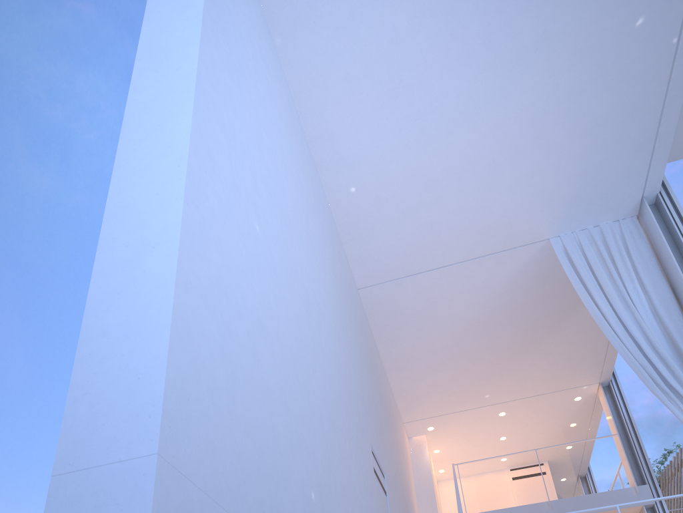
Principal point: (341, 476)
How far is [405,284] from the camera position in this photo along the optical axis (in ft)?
11.9

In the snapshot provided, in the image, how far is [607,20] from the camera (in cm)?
239

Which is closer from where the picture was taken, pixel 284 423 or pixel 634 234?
pixel 284 423

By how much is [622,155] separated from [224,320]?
9.32 ft

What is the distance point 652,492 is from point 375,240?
2.86m

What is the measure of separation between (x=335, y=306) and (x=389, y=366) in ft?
5.87

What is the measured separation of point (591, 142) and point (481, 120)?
24.7 inches

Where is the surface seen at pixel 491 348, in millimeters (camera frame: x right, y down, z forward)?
(1171, -1004, 4273)

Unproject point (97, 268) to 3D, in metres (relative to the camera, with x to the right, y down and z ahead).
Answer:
(-0.48, -0.41, 1.09)

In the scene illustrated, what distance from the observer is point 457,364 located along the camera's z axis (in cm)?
442

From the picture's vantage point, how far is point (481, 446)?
5.62 m

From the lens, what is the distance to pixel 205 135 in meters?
1.30

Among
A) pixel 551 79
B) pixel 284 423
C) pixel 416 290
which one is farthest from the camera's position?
pixel 416 290

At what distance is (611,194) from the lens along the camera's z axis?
10.3ft

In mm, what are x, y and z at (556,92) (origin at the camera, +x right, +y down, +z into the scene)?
(1035, -1850, 2641)

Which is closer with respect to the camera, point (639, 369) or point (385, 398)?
point (639, 369)

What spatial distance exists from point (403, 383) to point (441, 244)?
4.55ft

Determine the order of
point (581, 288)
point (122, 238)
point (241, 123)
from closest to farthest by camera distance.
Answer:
point (122, 238), point (241, 123), point (581, 288)

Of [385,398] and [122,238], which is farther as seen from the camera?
[385,398]

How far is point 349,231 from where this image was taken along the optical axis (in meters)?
3.25

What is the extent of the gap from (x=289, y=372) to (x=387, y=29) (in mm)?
1804

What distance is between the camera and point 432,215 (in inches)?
126

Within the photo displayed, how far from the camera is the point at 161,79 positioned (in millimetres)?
1365
